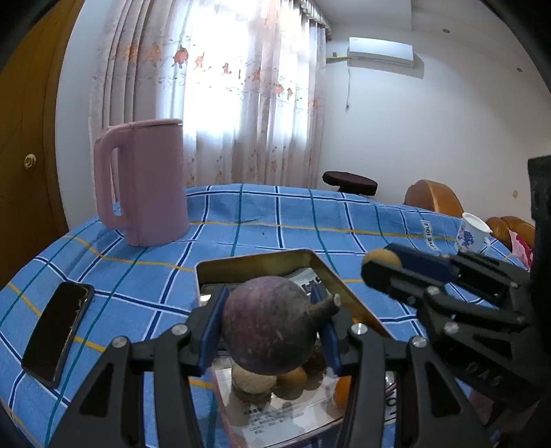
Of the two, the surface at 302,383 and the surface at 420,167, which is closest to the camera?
surface at 302,383
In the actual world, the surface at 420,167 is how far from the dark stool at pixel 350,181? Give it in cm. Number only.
100.4
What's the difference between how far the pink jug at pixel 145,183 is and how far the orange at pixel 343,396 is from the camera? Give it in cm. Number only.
16.6
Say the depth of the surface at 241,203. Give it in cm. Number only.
43.8
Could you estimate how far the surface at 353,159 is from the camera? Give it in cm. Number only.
233.9
